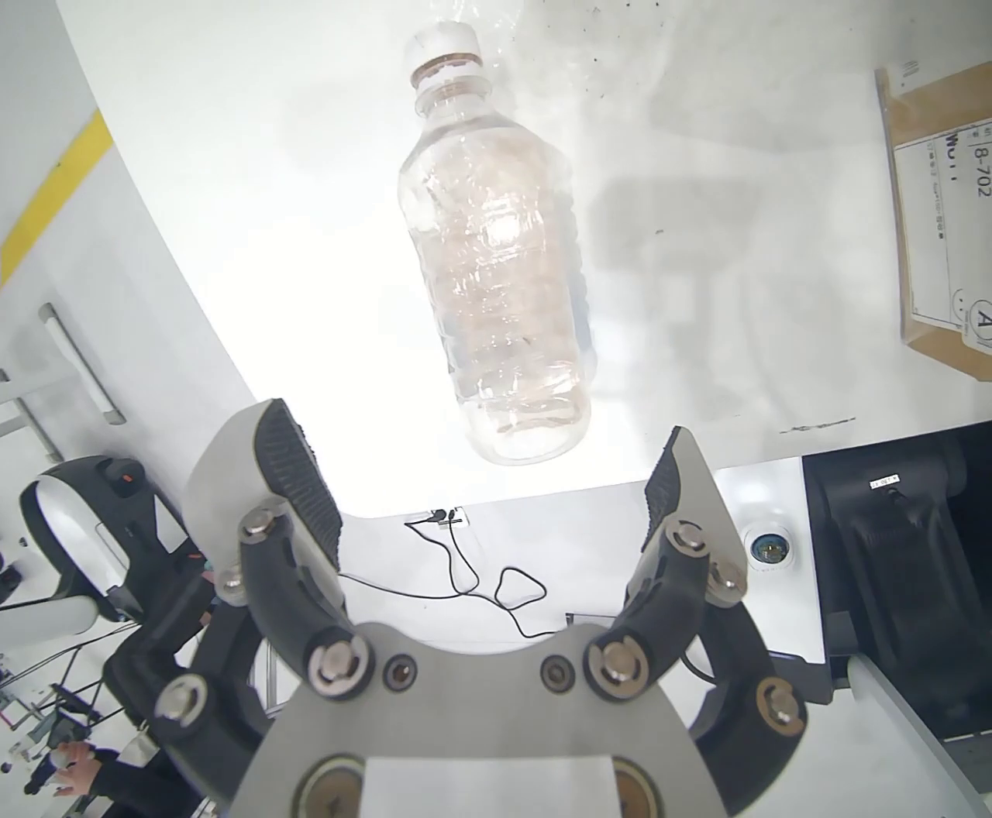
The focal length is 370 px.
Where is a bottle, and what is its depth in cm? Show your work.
Position in the image: (497, 256)
Opposite edges: (436, 23), (563, 453)
Span in pixels = √((563 - 436)² + (453 - 23)²) = 448 px
Physical span ≈ 18.3 cm
Depth = focal length · physical span / span in pixels = 370 · 18.3 / 448 = 15.1 cm
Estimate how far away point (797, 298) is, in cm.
17.3
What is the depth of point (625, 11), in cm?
14.3
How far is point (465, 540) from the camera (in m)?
1.156
